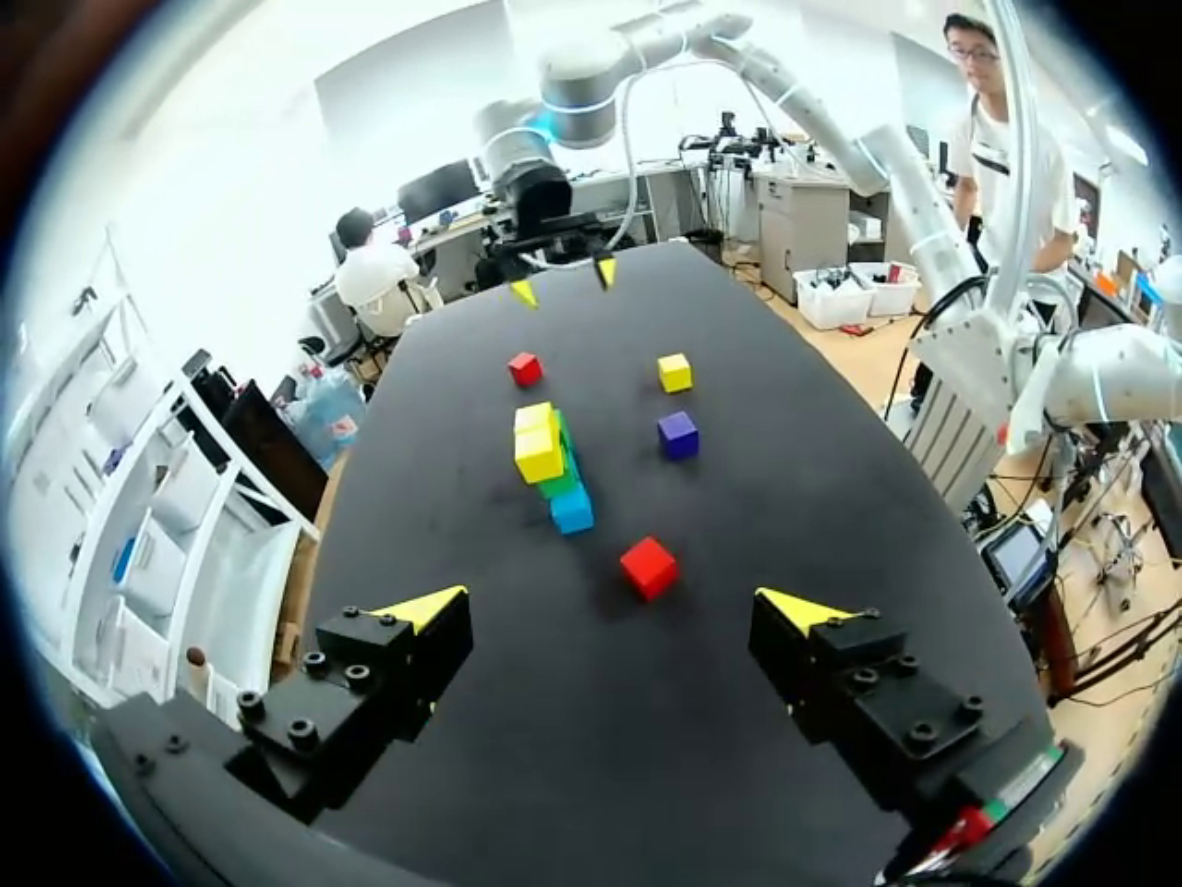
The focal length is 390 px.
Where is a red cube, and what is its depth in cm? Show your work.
Position in the image: (651, 564)
Edge pixels: (633, 579), (669, 554)
Size in the image = sqrt((669 - 633)^2 + (579 - 554)^2) = 44 px
True size: about 3.2 cm
Depth = focal length * true size / size in the image = 390 * 3.2 / 44 = 28.4 cm
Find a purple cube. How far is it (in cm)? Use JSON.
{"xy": [678, 433], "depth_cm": 35.6}
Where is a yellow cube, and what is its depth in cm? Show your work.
Position in the image: (540, 461)
Edge pixels: (531, 426), (546, 480)
Size in the image = sqrt((546 - 531)^2 + (480 - 426)^2) = 56 px
True size: about 4.4 cm
Depth = focal length * true size / size in the image = 390 * 4.4 / 56 = 30.6 cm
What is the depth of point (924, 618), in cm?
21.0
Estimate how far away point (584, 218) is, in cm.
41.7
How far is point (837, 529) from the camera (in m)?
0.286
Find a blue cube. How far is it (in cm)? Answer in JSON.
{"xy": [573, 516], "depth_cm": 32.6}
